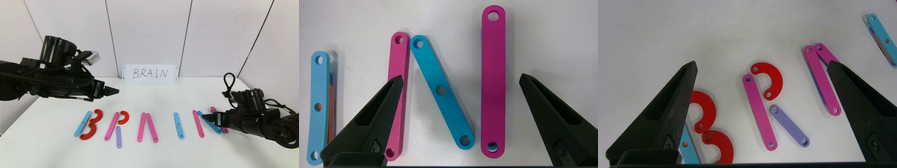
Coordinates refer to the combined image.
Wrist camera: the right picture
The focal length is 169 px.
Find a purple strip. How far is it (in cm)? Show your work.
Pixel: (790, 126)
Opposite edges: (771, 106), (808, 146)
Size in pixels = √((808 − 771)² + (146 − 106)²) = 54 px
Physical size ≈ 9.0 cm
Distance from the camera = focal length × physical size / size in pixels = 169 × 9.0 / 54 = 28.2 cm
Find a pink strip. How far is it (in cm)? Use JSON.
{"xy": [758, 110], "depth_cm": 27.8}
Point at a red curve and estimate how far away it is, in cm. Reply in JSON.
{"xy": [777, 79], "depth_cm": 29.4}
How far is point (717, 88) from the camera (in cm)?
29.0
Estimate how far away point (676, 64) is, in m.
0.293
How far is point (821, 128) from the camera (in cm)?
29.0
